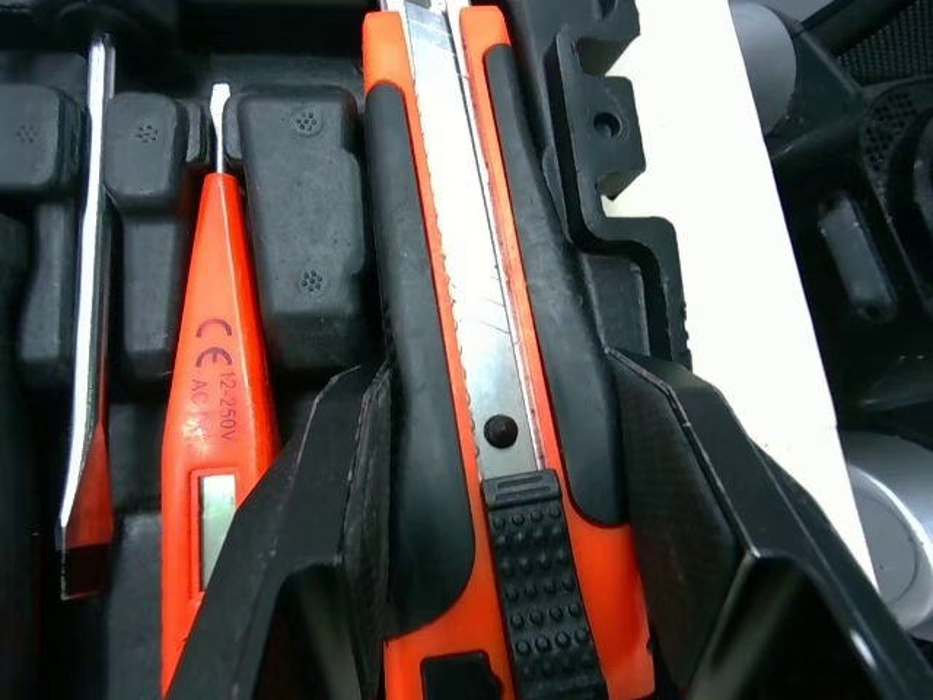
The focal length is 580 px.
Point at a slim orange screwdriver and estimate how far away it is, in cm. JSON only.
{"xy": [222, 436], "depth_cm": 8.9}
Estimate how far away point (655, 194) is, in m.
0.128
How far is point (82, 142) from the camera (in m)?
0.100
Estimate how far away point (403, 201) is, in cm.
10.0
